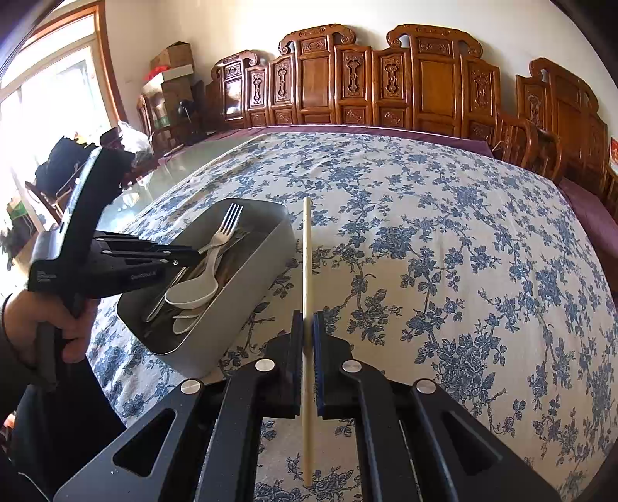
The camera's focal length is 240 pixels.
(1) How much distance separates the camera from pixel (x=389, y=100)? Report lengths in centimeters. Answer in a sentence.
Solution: The range from the camera to pixel (x=389, y=100) is 100.2 cm.
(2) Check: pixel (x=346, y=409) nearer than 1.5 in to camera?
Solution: no
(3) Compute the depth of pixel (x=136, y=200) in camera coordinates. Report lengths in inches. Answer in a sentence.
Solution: From the viewpoint of this photo, pixel (x=136, y=200) is 22.0 in away.
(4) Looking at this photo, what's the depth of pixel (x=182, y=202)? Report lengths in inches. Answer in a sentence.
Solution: Relative to the camera, pixel (x=182, y=202) sits at a depth of 18.0 in.
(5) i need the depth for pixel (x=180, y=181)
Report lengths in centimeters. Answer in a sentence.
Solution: Along the camera's viewing axis, pixel (x=180, y=181) is 56.8 cm out.
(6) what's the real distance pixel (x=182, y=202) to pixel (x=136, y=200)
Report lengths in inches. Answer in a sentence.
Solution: Pixel (x=136, y=200) lies at a distance from pixel (x=182, y=202) of about 10.3 in.
